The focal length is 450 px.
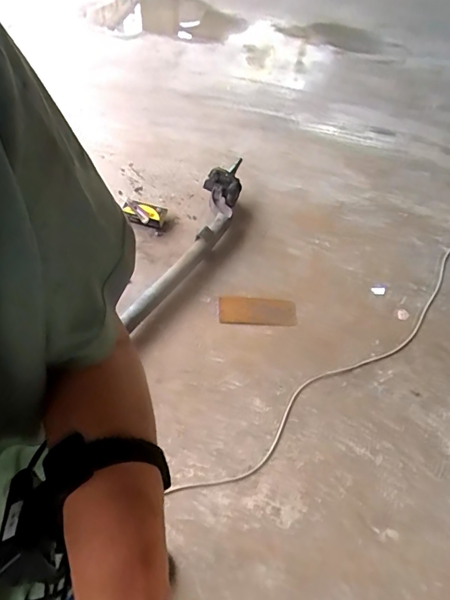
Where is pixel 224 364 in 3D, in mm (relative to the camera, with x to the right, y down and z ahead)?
(-1, 219, 1508)

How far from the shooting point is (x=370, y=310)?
5.664ft

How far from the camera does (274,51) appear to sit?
208.6cm

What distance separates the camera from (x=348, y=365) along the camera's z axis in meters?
1.569

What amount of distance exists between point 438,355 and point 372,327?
250mm

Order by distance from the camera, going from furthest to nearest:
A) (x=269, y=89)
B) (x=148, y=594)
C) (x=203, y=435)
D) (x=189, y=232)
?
1. (x=269, y=89)
2. (x=189, y=232)
3. (x=203, y=435)
4. (x=148, y=594)

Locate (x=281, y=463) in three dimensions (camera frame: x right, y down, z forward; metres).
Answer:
(0.174, 0.504, 1.376)

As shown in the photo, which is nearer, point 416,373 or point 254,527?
point 254,527

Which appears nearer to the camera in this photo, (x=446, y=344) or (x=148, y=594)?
(x=148, y=594)

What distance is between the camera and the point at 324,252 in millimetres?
1808

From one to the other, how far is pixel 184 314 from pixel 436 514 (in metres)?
1.001

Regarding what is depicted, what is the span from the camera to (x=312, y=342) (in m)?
1.590

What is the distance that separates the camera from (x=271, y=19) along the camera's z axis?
83.08 inches

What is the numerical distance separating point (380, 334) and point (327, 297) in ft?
0.784

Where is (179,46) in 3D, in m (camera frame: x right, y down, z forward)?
(-0.232, -1.295, 2.280)

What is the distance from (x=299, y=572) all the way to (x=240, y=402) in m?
0.500

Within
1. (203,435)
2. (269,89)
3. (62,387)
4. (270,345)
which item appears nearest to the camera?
(62,387)

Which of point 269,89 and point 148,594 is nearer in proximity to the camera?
point 148,594

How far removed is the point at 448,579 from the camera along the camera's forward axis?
4.059 ft

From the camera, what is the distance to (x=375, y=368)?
5.178 feet

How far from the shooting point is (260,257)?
174.8 cm

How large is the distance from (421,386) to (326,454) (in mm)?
438

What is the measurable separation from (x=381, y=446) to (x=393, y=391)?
0.659ft
